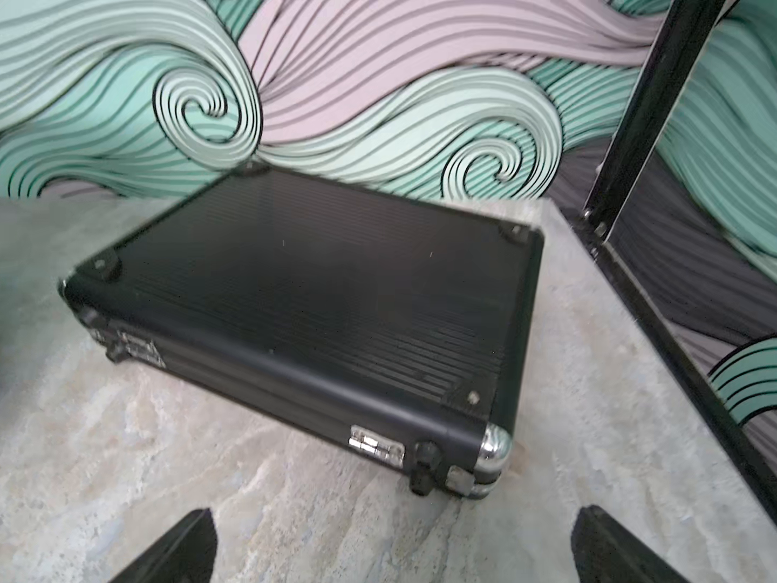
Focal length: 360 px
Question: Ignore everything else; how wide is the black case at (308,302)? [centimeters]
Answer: About 29.3 cm.

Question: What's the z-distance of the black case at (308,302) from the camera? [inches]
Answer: The black case at (308,302) sits about 9.3 in away.

